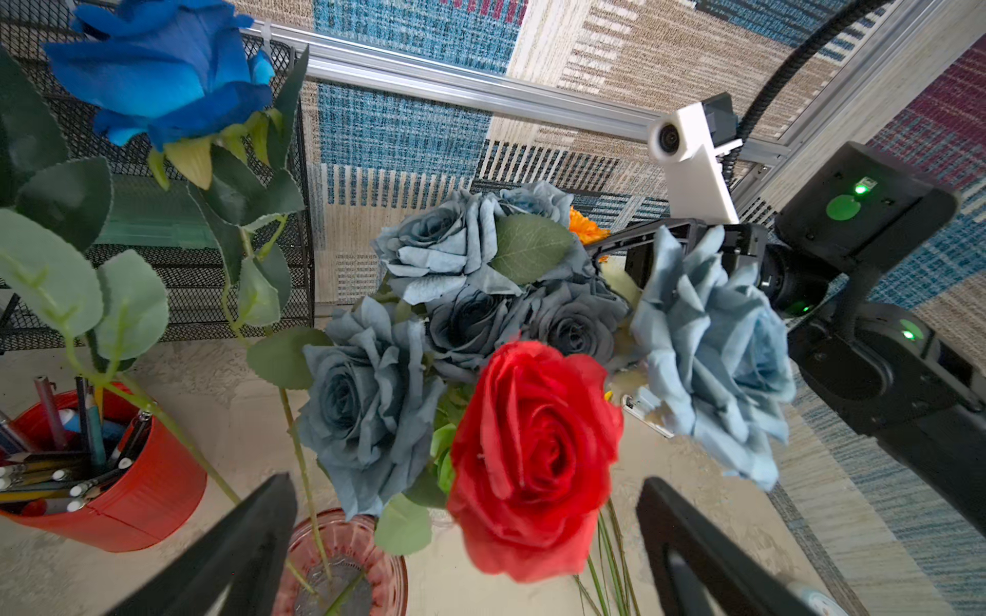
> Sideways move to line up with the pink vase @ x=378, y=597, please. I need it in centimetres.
left: 7.2
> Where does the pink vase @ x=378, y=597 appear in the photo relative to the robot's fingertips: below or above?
below
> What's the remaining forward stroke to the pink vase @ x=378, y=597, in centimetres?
6.9
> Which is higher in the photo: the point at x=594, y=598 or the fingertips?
the fingertips
